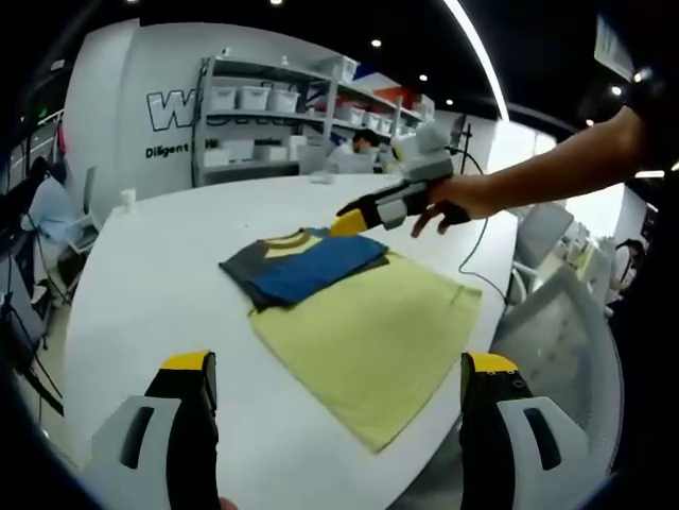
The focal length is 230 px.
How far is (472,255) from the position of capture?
0.58 meters

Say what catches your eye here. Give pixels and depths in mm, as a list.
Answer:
- desk [159,308]: 253 mm

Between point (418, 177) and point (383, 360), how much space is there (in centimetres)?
23.0

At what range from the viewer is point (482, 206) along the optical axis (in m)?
0.25

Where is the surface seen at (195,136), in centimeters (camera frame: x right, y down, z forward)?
(-164.1, -130.2, 184.8)

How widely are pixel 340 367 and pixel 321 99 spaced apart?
342.8 centimetres

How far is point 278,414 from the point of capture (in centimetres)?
17.6

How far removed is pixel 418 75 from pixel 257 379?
5787 millimetres

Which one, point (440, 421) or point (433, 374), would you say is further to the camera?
point (433, 374)

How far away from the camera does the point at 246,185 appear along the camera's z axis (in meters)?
0.95

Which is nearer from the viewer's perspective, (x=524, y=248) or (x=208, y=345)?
(x=208, y=345)

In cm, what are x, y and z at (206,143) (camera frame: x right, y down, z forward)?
(-156.1, -125.0, 198.9)

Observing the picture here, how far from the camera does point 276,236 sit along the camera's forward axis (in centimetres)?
52.2

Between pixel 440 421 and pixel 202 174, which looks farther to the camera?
pixel 202 174

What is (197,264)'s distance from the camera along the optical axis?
1.224 ft

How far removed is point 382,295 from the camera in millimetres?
374

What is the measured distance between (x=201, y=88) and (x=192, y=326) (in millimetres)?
2675

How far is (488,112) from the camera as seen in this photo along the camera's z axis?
393.8 cm
